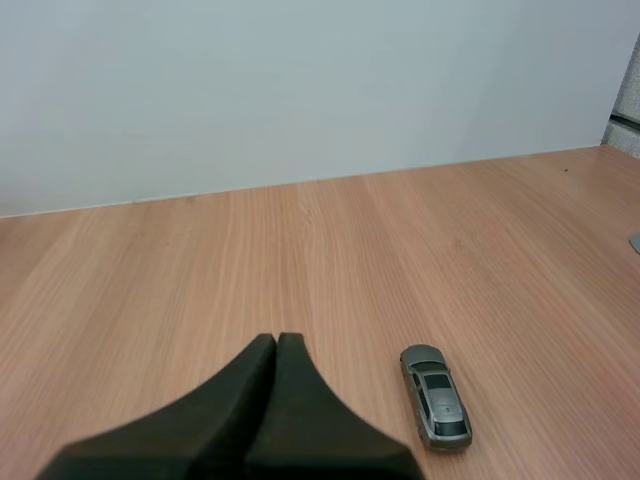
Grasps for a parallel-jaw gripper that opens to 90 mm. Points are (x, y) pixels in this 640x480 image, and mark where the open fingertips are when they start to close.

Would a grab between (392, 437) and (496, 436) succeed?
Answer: Yes

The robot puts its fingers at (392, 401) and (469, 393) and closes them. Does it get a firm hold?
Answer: Yes

